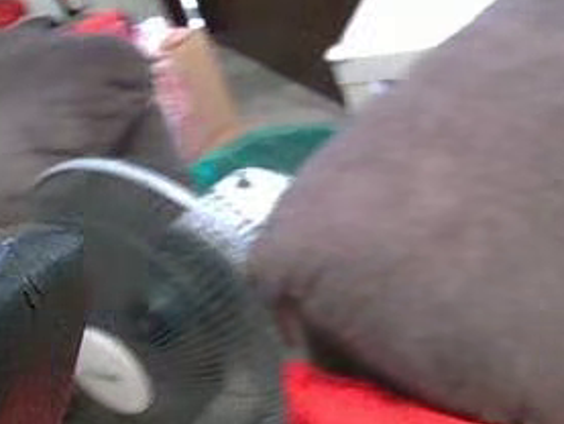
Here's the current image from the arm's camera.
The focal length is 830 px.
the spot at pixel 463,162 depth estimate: 57 centimetres
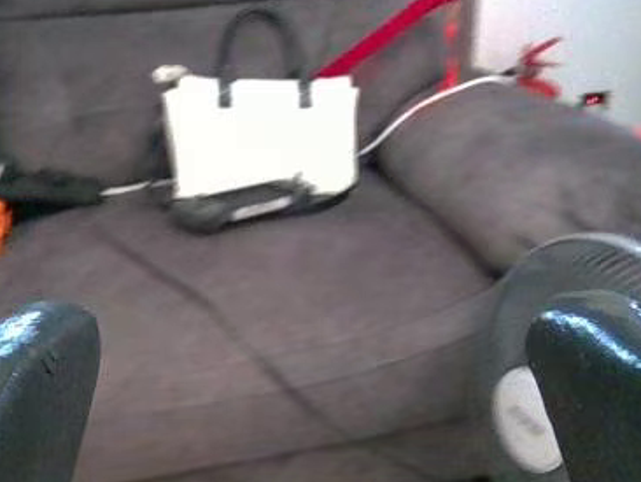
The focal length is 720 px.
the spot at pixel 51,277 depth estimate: 91 centimetres
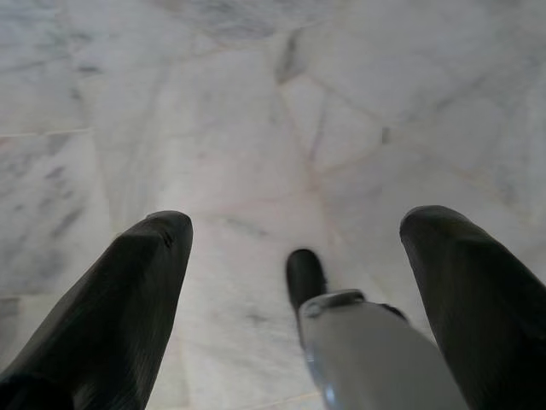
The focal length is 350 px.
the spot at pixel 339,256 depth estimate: 63 centimetres
